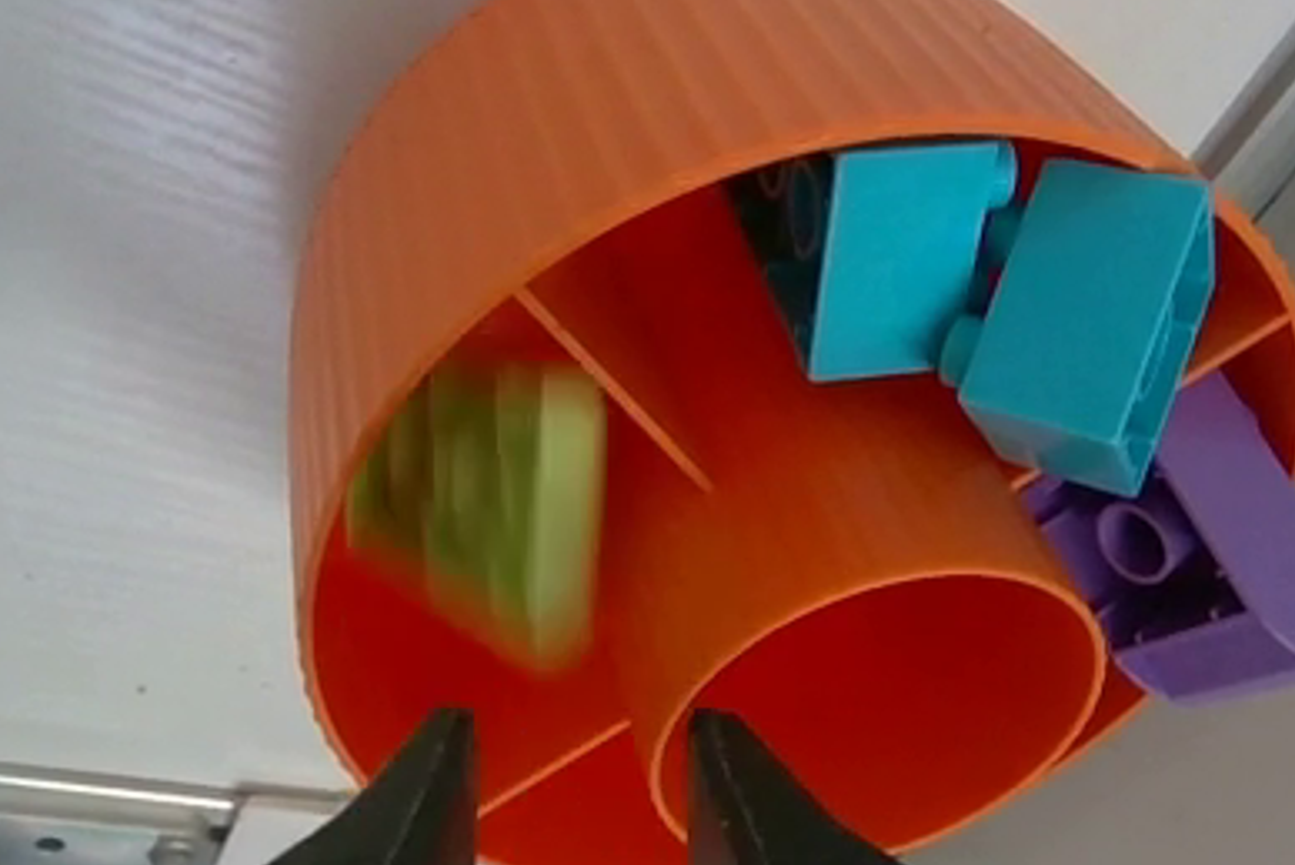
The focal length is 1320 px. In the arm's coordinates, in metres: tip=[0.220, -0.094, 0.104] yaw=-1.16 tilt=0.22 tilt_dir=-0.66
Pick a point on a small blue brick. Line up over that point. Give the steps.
Small blue brick: pixel (1066, 372)
Going straight down, the gripper lands at: (541, 567)
Error right in the picture ≈ 0.060 m
Error up in the picture ≈ 0.028 m
Picture right, in the arm's axes = (cos(yaw), sin(yaw)) = (cos(-1.16), sin(-1.16)) = (0.399, -0.917)
Picture up, in the arm's axes = (-sin(yaw), cos(yaw)) = (0.917, 0.399)
Move = error right * picture right + error up * picture up = 0.060 * (0.399, -0.917) + 0.028 * (0.917, 0.399) = (0.050, -0.044) m
Target = tip + move = (0.220, -0.094) + (0.050, -0.044) = (0.270, -0.138) m
Distance to move = sqrt(0.050^2 + (-0.044)^2) = 0.067 m
Already lined up (within 0.02 m)? 0.067 >= 0.02, so no
